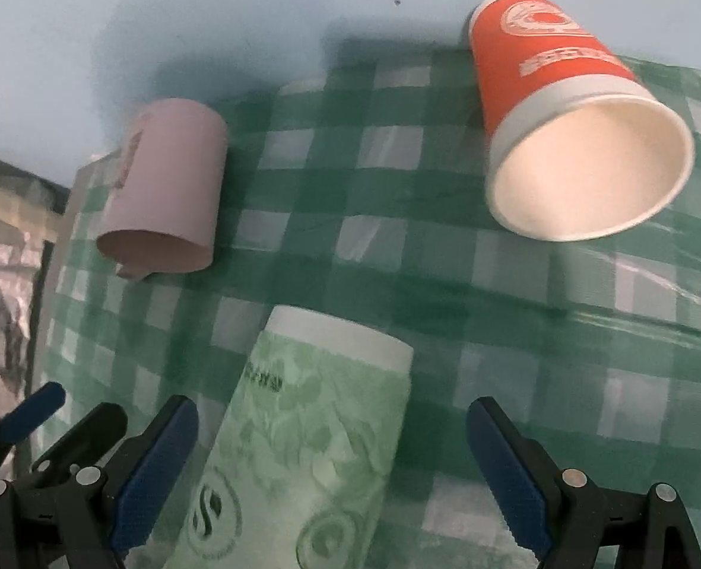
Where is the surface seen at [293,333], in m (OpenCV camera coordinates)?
(-0.018, 0.016, 0.118)

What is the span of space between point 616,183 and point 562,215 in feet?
0.110

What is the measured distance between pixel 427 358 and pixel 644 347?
10.5 cm

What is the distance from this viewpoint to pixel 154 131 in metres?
0.177

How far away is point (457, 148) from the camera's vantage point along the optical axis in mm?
180

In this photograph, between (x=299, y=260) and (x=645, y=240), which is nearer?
(x=645, y=240)

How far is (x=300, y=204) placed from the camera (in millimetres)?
206

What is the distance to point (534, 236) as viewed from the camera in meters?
0.148

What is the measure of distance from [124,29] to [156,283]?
0.190 m

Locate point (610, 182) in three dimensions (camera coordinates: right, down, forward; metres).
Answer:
(0.120, -0.048, 0.133)

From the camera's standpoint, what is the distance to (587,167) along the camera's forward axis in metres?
0.139

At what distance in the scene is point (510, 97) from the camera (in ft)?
0.348

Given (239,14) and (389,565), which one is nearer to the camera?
(389,565)

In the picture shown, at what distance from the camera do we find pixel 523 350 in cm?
14.5

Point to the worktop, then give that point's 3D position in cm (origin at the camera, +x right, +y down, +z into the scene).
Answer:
[614, 393], at (11.6, 4.5, 12.5)

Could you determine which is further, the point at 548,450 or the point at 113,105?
the point at 113,105

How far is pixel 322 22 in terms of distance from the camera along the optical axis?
183 mm

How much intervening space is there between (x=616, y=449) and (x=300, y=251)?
18.8 centimetres
